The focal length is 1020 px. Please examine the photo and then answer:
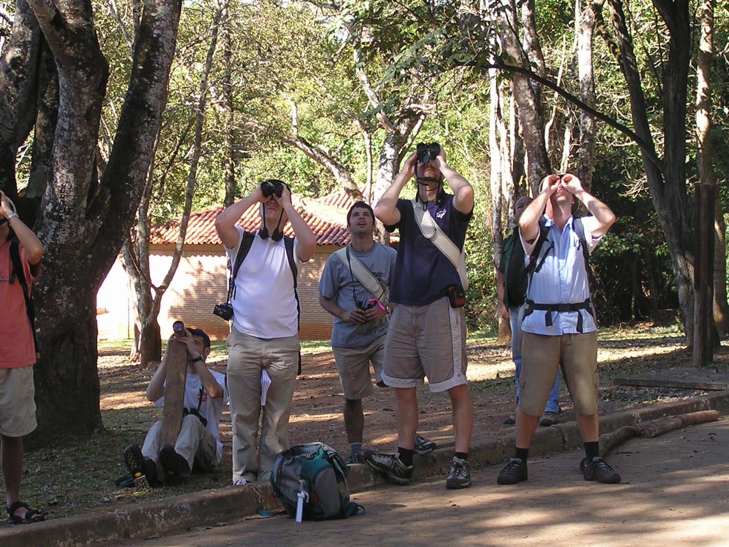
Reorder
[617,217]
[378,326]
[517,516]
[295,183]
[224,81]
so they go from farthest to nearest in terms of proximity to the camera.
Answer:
[295,183] > [617,217] > [224,81] > [378,326] > [517,516]

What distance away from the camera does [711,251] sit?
13.3 metres

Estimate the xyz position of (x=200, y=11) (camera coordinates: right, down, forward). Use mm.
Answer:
(-3447, -5518, 21390)

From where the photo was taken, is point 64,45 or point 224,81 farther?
point 224,81

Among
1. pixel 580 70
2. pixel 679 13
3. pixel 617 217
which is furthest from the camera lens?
pixel 617 217

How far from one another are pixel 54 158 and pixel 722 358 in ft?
35.4

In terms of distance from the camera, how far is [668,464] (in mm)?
7777

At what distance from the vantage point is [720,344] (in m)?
17.2

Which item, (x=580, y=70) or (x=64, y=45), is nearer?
(x=64, y=45)

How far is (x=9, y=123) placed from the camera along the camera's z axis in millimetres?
8713

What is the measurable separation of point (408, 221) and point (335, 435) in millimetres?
3301

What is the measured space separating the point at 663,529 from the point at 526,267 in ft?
8.73

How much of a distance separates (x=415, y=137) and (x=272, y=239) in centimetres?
1871

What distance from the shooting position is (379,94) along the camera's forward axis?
72.5 ft

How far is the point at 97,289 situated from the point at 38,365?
858 mm

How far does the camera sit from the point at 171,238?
37.4 m

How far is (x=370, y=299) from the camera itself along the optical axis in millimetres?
7661

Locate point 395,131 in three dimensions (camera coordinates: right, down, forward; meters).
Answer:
(0.62, -2.83, 20.44)

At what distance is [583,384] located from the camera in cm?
695

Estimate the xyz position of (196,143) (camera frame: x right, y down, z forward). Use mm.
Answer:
(-3322, -2577, 20115)

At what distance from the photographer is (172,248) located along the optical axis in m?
38.0

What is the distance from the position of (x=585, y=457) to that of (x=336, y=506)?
1.99 m

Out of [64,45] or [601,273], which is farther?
[601,273]
